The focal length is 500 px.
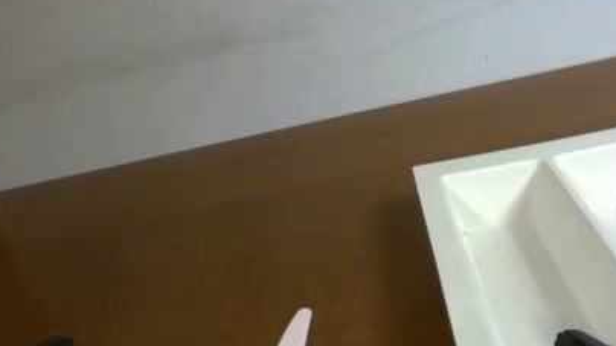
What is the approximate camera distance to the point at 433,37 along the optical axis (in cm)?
55.9

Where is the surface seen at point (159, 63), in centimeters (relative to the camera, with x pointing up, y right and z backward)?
(12.8, -17.4, -58.7)

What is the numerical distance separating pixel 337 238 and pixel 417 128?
0.188 metres

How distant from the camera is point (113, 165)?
657mm

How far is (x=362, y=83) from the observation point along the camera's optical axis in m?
0.587

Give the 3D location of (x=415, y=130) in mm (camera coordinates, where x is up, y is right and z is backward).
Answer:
(45, 116, -530)

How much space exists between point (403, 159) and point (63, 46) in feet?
1.355

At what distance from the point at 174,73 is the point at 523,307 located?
45.8 centimetres

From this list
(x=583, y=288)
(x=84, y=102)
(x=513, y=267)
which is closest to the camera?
(x=583, y=288)

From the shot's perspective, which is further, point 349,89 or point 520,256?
point 349,89

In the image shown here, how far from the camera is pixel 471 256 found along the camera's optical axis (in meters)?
0.346

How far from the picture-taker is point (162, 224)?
496mm

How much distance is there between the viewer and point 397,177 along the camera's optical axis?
0.458 metres

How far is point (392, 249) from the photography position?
0.375m

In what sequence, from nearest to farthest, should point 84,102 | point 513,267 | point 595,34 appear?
point 513,267 → point 595,34 → point 84,102

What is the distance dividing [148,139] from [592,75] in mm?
528

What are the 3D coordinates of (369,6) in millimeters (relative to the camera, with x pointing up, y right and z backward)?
(182, 68, -546)

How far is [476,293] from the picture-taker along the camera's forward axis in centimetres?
25.3

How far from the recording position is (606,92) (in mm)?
496

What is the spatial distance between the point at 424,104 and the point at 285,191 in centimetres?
20.8

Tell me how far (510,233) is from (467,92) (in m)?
0.268

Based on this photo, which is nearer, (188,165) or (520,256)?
(520,256)
